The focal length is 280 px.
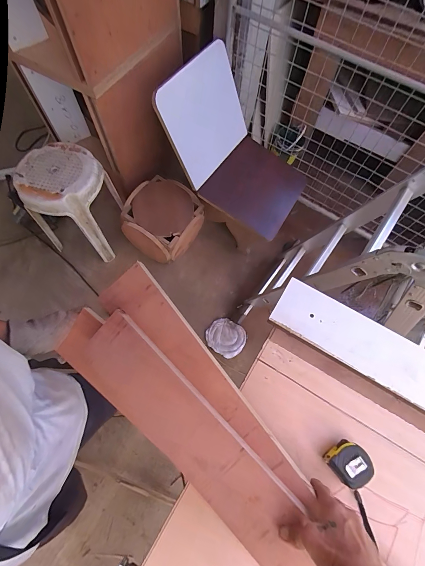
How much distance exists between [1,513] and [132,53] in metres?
1.338

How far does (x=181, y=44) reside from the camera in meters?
1.313

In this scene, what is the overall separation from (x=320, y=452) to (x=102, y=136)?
131.3cm

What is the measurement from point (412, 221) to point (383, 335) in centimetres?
92.1

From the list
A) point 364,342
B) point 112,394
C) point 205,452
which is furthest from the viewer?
point 364,342

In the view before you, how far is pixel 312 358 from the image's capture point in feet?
1.886

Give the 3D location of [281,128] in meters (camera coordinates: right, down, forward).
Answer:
(0.347, -0.774, 1.415)

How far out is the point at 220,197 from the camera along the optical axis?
136.1 cm

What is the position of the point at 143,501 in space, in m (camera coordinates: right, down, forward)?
(-0.282, 0.887, 1.150)

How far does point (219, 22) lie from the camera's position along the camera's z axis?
4.063 ft

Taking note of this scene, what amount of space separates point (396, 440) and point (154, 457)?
3.457 ft

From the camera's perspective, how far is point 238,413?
17.58 inches

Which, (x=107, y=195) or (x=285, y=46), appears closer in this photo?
(x=285, y=46)

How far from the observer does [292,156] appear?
149.8cm

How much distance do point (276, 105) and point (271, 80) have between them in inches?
4.29

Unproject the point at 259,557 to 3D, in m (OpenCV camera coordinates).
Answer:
(0.066, 0.385, 0.396)

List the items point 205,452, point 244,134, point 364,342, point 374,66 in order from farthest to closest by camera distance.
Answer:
point 244,134
point 374,66
point 364,342
point 205,452

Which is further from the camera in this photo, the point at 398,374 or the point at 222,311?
the point at 222,311

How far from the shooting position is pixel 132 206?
4.360 feet

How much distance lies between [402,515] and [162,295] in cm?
54.1

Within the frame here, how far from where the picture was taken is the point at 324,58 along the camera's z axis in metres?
1.026

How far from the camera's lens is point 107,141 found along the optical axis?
3.956 feet

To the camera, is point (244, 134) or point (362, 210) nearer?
point (362, 210)
